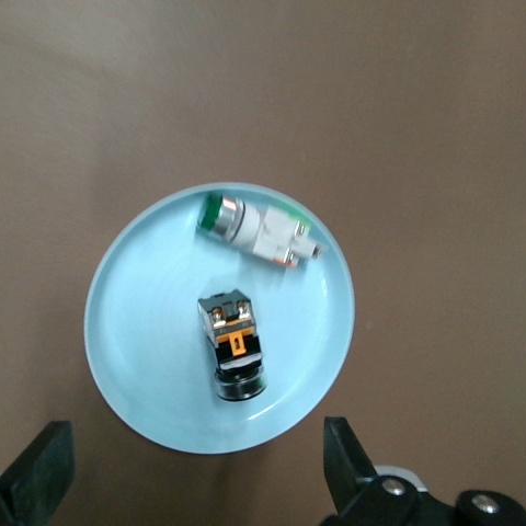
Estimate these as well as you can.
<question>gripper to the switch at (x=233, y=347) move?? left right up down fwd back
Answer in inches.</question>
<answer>right: 0.5 inches; up: 0.1 inches; forward: 4.1 inches</answer>
